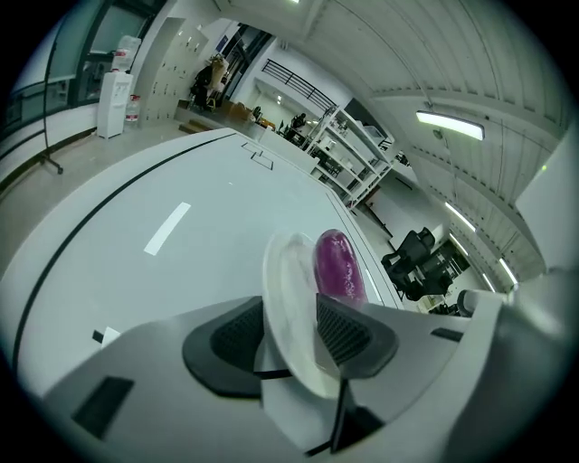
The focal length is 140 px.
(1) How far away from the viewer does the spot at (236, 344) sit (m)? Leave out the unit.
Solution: 0.057
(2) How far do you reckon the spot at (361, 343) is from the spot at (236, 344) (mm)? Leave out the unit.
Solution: 63
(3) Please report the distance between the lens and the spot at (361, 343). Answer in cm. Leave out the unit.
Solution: 4.8
